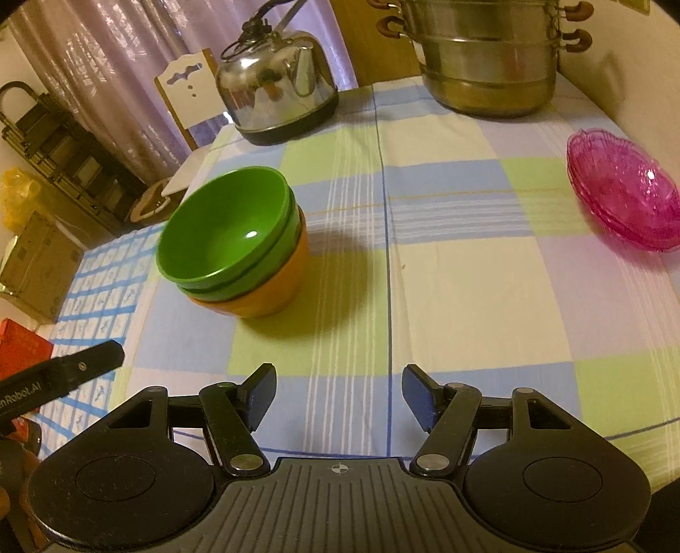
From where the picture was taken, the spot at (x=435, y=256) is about 13in away.
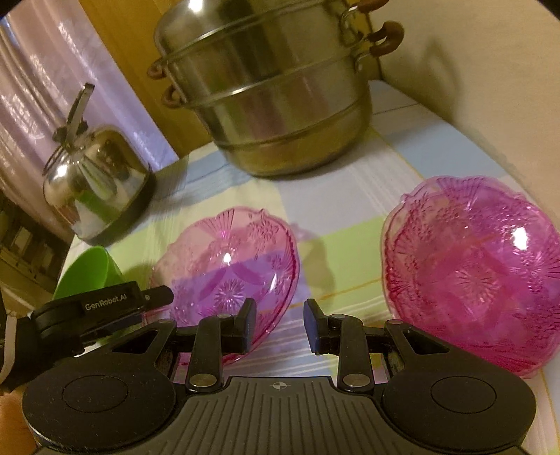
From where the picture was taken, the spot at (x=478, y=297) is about 7in away.
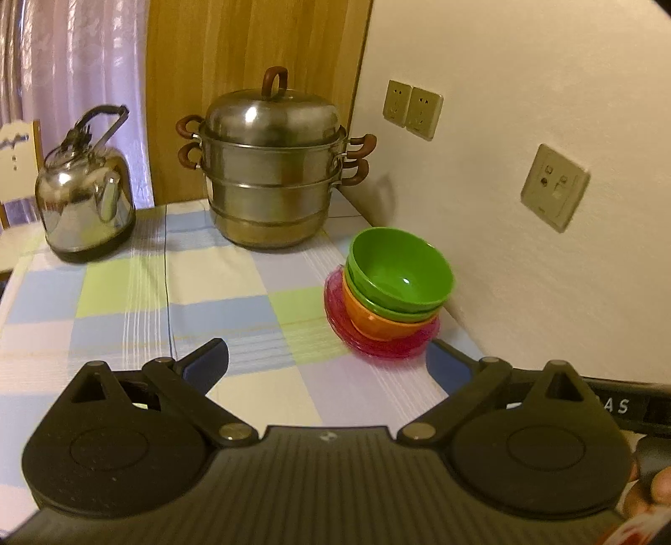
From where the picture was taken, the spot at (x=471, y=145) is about 18in away.
